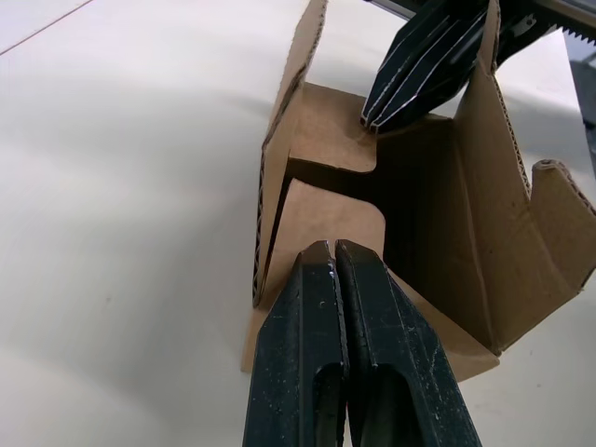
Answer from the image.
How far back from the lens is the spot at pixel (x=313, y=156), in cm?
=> It's about 12.6 cm away.
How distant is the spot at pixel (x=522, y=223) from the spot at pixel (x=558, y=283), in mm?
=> I get 17 mm.
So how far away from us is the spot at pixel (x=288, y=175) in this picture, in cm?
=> It's roughly 12.9 cm from the lens.
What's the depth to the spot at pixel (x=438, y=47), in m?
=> About 0.129 m from the camera.
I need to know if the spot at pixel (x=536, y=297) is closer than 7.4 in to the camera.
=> Yes.
